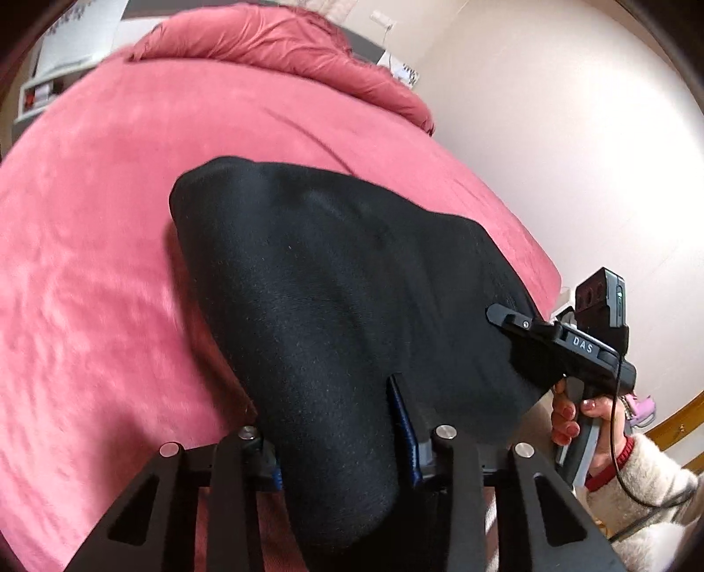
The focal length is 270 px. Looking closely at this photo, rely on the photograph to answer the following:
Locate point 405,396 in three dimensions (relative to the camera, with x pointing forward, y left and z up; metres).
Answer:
(0.097, -0.022, -0.034)

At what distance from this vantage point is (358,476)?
0.073 metres

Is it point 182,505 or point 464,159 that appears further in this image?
point 464,159

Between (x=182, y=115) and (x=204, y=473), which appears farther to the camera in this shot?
(x=182, y=115)

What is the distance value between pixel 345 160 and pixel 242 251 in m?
0.351

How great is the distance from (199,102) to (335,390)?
1.670ft

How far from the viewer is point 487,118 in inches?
56.46

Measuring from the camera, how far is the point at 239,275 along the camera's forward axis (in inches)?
4.09

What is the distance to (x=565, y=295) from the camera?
1.230 metres

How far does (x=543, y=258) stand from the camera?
93.1 cm

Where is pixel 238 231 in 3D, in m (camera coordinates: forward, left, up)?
(0.113, 0.050, 0.034)

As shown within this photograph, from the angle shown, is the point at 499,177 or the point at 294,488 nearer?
the point at 294,488

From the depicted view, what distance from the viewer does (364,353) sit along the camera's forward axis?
11.5cm

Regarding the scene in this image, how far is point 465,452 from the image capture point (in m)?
0.065

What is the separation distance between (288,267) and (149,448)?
0.393 feet

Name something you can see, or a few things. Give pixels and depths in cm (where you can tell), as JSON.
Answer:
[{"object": "pale wall", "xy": [550, 132], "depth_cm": 113.3}, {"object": "pink bed cover", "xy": [110, 229]}]

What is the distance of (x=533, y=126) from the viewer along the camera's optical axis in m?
1.207

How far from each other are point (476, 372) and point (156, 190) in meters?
0.305
